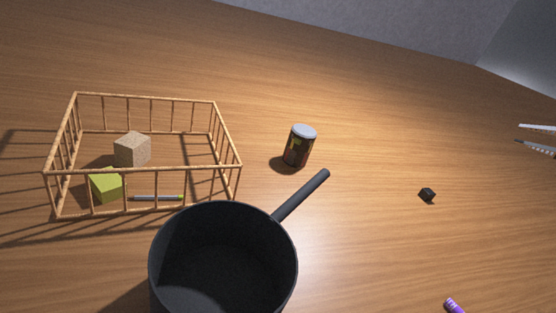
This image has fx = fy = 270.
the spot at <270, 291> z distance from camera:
46.1 cm
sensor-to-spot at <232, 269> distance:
47.6 cm
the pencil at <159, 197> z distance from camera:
56.0 cm
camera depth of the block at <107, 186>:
51.9 cm
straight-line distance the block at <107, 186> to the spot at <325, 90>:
115.4 cm
